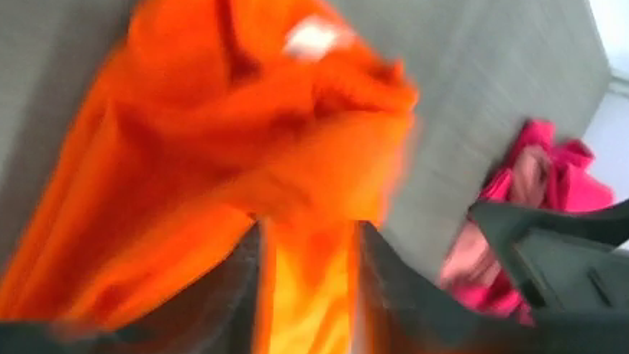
Which way is the cloth seen at (x=207, y=133) from the fingertips, left or right, and how far? Tell me briefly.
Answer: Should be 0.046 meters left.
how far do the fingers have to go forward to get to the cloth seen at (x=207, y=133)
Tell me briefly.
Answer: 0.079 meters forward.
